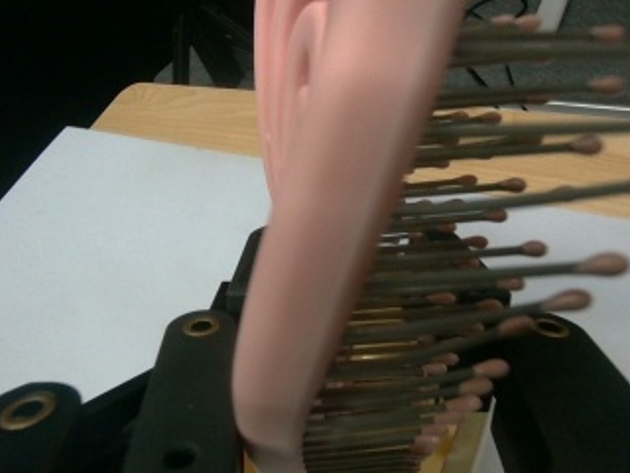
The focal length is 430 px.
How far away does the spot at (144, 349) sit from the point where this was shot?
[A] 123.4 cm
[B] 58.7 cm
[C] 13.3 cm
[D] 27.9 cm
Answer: [D]
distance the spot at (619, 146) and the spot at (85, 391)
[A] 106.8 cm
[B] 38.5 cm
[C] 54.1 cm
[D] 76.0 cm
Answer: [B]
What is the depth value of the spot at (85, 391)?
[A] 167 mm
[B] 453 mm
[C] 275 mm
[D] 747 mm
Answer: [C]
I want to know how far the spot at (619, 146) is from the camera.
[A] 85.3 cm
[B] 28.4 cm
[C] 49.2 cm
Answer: [B]
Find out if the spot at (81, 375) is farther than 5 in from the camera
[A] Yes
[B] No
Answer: [A]
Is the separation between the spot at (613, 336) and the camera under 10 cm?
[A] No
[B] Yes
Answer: [A]
